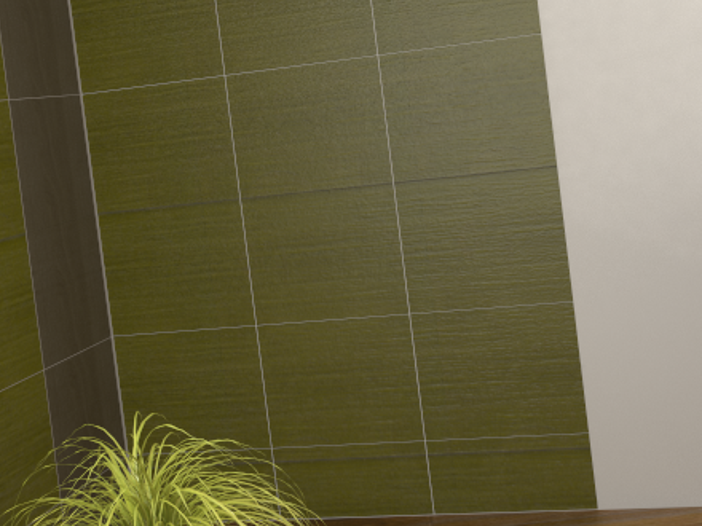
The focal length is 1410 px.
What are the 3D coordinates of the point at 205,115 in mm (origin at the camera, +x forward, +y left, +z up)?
(4668, 486, 491)

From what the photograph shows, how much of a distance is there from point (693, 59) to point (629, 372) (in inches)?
38.5

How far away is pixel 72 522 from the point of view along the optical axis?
4.47 m

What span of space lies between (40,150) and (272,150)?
75cm

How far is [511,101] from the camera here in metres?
4.42

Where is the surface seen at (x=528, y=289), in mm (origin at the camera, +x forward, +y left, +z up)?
(4496, -554, -79)

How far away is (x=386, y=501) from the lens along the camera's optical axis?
186 inches

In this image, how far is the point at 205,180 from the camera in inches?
185

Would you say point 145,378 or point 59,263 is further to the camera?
point 145,378

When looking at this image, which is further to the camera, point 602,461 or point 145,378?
point 145,378

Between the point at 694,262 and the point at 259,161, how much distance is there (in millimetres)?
1407

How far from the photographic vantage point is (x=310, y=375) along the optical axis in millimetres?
4711

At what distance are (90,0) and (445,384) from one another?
174 centimetres

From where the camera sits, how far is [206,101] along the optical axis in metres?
4.66

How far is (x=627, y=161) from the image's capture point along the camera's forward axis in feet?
14.3

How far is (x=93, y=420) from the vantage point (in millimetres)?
4666

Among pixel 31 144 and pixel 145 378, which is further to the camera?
pixel 145 378

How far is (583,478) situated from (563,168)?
3.20 ft

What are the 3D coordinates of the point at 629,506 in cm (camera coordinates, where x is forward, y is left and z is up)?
(453, -86, -75)

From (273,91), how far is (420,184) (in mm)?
569

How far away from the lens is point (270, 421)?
188 inches
